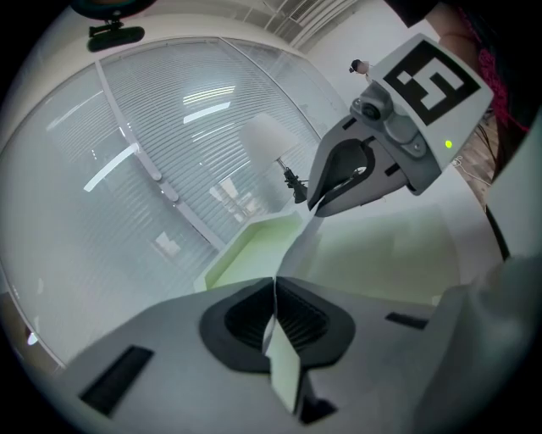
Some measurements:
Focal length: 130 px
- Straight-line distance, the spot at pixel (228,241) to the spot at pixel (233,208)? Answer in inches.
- 5.2 in.
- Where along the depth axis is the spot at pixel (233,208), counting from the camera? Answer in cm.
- 50.7 cm.
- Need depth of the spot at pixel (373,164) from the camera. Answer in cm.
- 9.3 cm.
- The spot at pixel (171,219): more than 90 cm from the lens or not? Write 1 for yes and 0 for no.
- 0
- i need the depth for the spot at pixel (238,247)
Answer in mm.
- 422 mm.
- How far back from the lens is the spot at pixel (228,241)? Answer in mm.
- 480 mm.
